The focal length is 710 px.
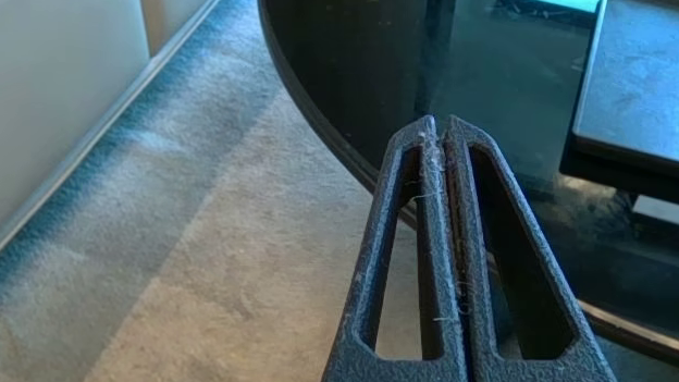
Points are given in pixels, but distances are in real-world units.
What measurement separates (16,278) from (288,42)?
59.8 centimetres

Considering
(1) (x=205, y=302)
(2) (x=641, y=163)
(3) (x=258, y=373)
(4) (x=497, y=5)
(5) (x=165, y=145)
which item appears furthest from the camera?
(5) (x=165, y=145)

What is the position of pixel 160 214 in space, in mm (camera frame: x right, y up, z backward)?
(-259, -35, -1052)

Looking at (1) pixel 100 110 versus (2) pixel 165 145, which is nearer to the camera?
(1) pixel 100 110

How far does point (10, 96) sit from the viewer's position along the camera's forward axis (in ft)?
2.588

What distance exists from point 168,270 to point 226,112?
1.044 ft

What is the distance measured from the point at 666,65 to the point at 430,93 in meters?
0.204

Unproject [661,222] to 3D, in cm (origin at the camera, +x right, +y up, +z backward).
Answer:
(22.1, -2.2, -47.5)

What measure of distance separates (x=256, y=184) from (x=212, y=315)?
229 mm

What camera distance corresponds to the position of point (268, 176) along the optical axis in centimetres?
109.8

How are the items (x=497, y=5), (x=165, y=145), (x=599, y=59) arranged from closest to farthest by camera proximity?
(x=599, y=59) < (x=497, y=5) < (x=165, y=145)

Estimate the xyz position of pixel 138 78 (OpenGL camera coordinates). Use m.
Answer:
(-0.296, 0.166, -1.069)

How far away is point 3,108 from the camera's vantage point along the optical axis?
30.82 inches

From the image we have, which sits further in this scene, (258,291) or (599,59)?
(258,291)

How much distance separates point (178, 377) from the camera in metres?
0.878

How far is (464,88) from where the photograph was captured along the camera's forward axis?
566 mm

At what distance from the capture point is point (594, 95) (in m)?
0.554

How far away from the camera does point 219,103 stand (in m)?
1.203

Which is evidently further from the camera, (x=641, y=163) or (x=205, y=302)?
(x=205, y=302)

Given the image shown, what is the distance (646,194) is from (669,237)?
40 mm

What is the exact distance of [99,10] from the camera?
91.0cm

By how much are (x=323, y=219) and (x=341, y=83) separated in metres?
0.487

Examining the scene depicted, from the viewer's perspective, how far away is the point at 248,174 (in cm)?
109.9
